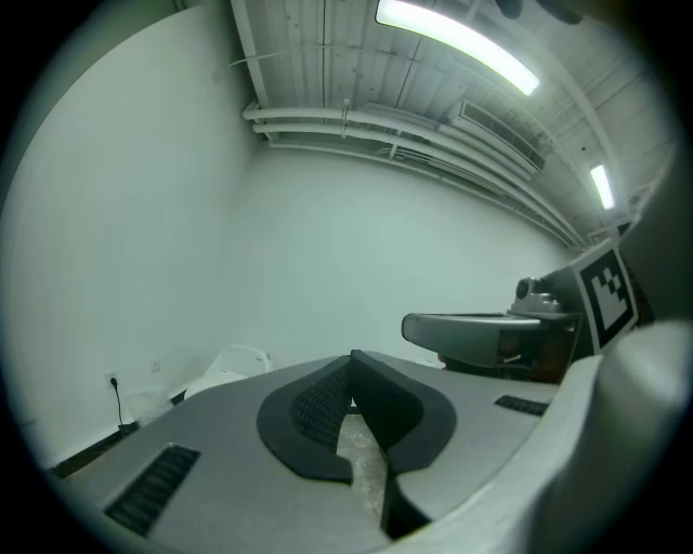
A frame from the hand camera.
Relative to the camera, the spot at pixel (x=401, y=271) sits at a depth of 1311 mm.
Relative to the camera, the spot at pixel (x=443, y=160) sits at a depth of 1258 mm.
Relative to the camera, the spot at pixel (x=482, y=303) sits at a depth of 1346 mm.
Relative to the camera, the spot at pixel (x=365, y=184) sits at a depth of 1365 mm.
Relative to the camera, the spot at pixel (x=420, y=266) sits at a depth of 1329 mm.
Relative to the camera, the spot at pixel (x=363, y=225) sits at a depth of 1324 mm.
